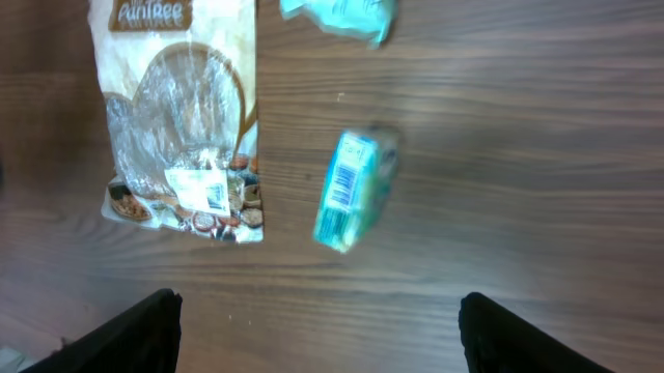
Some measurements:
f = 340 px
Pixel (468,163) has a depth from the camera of 21.7cm.
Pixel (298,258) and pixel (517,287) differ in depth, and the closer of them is pixel (517,287).
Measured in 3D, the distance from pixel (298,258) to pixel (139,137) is 16.0cm.
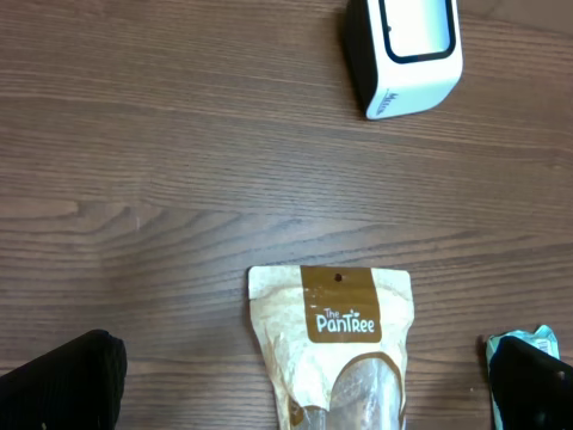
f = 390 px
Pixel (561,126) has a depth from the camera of 43.8cm.
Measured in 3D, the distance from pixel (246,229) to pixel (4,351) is 20.0cm.
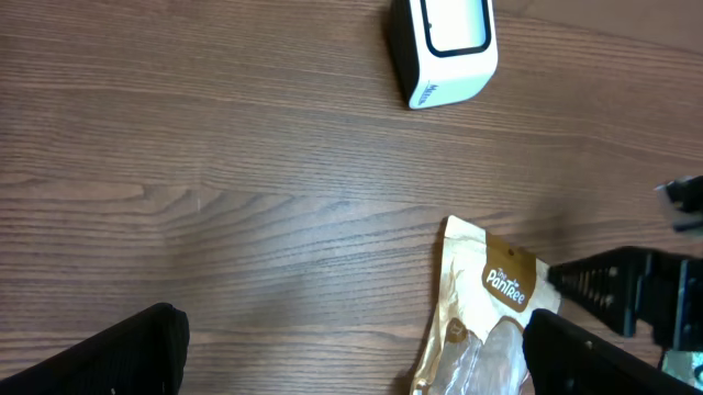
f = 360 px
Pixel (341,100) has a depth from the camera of 37.3cm.
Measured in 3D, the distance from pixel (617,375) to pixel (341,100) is 34.3cm.
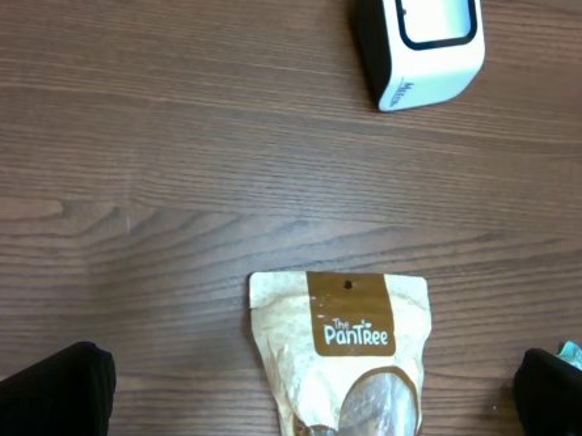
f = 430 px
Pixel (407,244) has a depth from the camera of 36.9cm.
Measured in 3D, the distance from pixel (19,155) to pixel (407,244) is 31.4cm.
